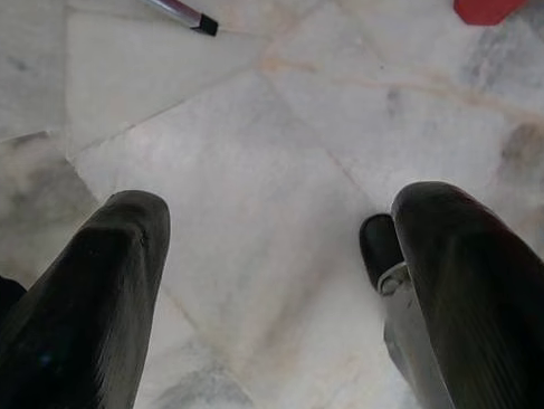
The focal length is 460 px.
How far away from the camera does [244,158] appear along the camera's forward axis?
0.66m

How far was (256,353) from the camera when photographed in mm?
674

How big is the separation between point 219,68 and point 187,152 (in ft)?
0.43

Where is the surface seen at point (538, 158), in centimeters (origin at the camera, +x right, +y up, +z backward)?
(36.1, 6.3, -62.5)

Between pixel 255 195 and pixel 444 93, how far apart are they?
29.9 cm

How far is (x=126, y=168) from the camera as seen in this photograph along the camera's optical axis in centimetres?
68.4

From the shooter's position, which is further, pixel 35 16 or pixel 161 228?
pixel 35 16

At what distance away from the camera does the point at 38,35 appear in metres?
0.69

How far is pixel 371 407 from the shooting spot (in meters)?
0.66

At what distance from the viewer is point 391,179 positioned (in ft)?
2.11

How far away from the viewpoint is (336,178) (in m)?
0.65

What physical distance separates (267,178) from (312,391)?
12.33 inches

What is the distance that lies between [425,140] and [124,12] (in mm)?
482

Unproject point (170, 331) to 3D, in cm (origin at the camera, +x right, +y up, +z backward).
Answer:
(-15.2, -19.0, -68.9)

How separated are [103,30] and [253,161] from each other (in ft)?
1.01

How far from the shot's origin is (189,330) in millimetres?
685

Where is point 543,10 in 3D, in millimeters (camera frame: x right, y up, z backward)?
(365, 261, -613)

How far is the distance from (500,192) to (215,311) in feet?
1.43

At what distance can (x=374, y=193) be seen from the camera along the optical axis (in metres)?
0.65

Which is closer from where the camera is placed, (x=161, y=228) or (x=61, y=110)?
(x=161, y=228)
